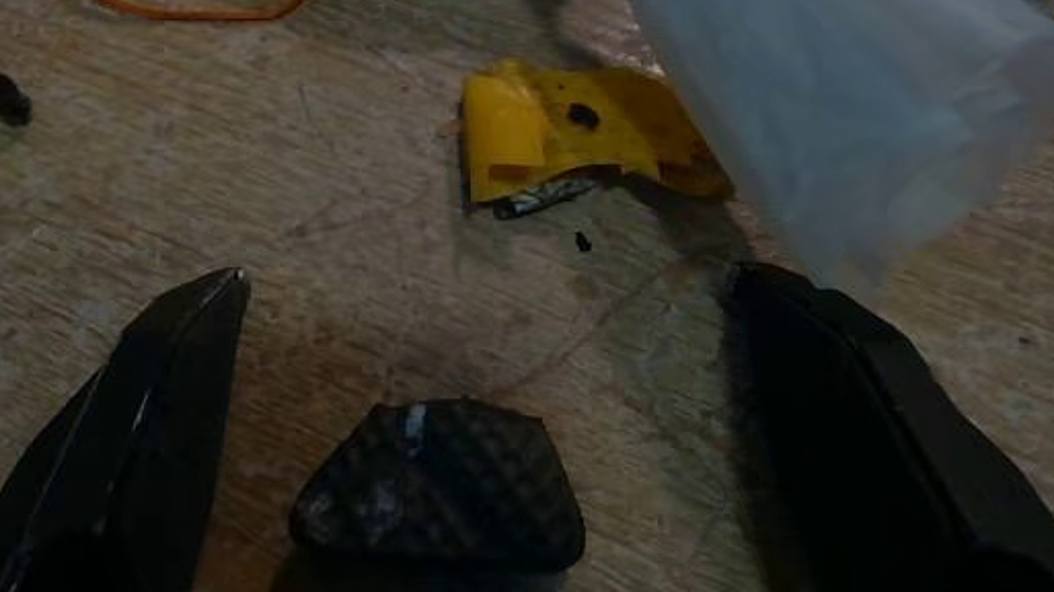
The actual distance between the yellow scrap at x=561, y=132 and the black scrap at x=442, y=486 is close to 5cm.
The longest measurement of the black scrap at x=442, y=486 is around 3cm.
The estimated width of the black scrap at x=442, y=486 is 2cm.
